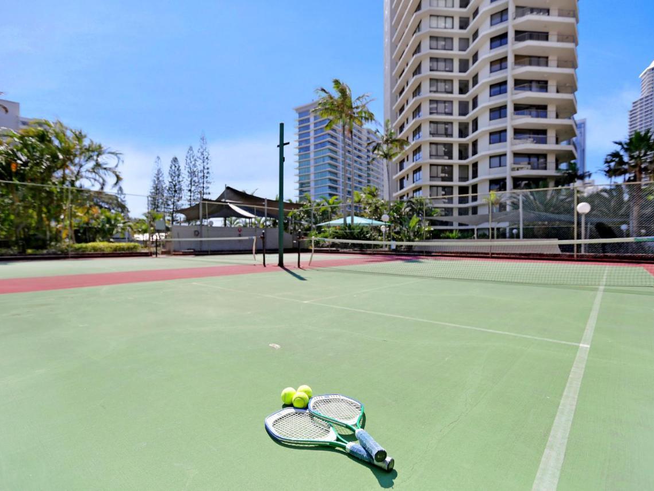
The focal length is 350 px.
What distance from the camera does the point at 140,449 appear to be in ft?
6.52

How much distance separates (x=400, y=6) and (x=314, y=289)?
6864 cm

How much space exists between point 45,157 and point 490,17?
1932 inches

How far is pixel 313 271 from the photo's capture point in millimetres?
12225

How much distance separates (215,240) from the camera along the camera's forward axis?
24852 millimetres

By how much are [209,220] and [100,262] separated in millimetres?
9389

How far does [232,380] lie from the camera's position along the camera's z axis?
9.68ft

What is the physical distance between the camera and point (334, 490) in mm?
1657

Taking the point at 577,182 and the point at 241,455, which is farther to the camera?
the point at 577,182

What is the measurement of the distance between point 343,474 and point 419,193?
51641 millimetres

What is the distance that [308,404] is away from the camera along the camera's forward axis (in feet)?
7.85

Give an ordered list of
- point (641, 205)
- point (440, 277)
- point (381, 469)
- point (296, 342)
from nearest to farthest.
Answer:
point (381, 469) → point (296, 342) → point (440, 277) → point (641, 205)

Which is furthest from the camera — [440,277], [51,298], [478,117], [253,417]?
[478,117]

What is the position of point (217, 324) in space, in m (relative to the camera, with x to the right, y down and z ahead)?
(-1.51, 1.09, 4.82)

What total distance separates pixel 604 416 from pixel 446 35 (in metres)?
58.1

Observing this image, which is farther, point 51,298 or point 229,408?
point 51,298

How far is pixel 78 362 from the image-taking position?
3389 mm

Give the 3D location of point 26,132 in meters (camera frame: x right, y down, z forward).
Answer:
(-17.92, -6.75, 20.98)

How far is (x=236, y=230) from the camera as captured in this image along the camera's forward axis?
26.6m

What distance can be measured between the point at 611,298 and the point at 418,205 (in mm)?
18778

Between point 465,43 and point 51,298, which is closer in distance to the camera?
point 51,298

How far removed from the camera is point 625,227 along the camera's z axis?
15280 mm

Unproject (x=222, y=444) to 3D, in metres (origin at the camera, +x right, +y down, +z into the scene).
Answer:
(-0.61, 1.15, 2.03)
